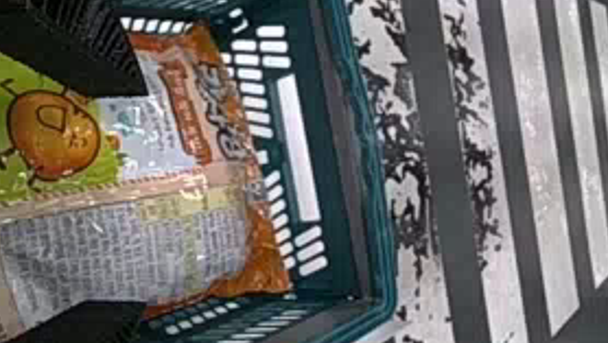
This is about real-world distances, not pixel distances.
The straight-line distance between the point at x=567, y=1 and the point at x=480, y=339 is 2.80 metres.
The point at x=567, y=1 sits 3.62 metres from the camera.
Of the point at x=368, y=77 and the point at x=451, y=105, the camera is closer to the point at x=368, y=77.
The picture puts the point at x=515, y=254 at a depth of 2.49 metres.
From the camera's viewpoint, the closer of the point at x=525, y=317 and the point at x=480, y=339 is the point at x=480, y=339.
